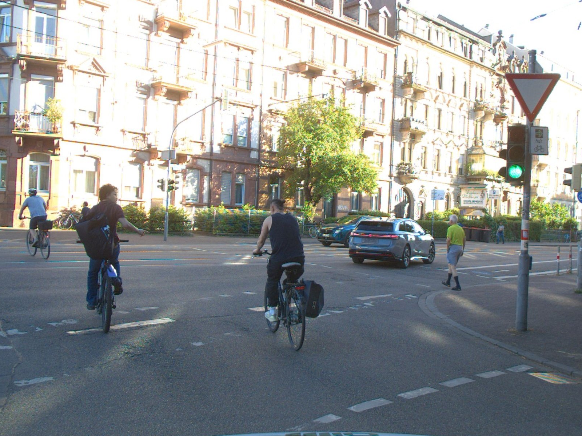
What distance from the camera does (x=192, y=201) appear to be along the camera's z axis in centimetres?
3674

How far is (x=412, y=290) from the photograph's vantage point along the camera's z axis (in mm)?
13709

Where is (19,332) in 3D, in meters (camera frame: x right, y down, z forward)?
(-3.36, 1.35, 7.33)

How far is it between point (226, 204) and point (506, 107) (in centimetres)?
3772

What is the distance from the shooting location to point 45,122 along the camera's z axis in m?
30.8

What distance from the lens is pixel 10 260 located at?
14873 millimetres

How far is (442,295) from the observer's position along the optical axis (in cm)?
1304

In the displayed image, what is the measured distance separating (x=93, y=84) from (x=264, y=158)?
12.7m

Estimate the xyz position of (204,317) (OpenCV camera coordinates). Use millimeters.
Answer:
(-1260, 1385, 8616)

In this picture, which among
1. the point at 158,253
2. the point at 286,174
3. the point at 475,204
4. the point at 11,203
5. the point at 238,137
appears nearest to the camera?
the point at 158,253

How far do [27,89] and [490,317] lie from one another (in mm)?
27569

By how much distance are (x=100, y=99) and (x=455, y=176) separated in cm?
3688

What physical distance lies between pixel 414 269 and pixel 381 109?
33.3 metres

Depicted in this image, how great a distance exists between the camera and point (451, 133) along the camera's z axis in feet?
186

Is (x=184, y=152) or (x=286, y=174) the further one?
(x=286, y=174)

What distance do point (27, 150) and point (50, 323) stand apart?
1001 inches

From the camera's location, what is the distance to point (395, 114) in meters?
50.4

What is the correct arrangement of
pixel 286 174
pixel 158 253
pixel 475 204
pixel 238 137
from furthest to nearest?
pixel 475 204, pixel 286 174, pixel 238 137, pixel 158 253

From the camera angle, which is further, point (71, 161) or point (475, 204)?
point (475, 204)

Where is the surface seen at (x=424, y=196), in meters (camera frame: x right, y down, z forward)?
(12.31, -1.90, 53.94)

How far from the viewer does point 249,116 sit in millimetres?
39493

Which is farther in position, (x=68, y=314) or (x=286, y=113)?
(x=286, y=113)

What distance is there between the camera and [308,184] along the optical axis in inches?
1486
